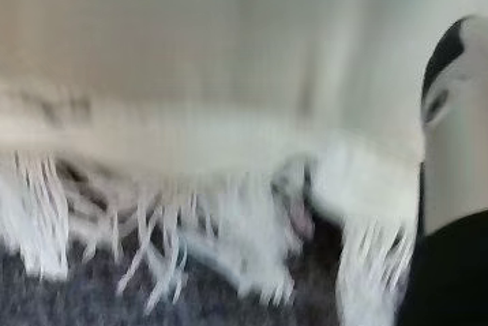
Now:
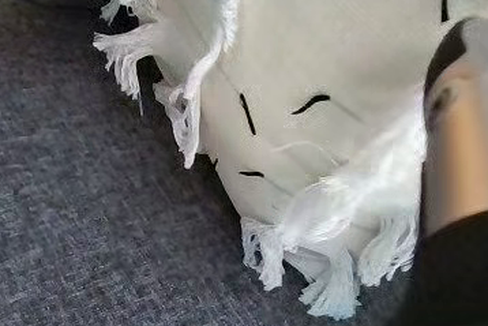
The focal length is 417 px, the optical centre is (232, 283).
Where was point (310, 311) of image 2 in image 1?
out of view
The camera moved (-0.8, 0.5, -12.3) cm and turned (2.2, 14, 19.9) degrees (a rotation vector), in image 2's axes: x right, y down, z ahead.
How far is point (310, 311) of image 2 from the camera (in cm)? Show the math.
In image 1: out of view, so can't triangulate
Depth by eye ≈ 32.0 cm
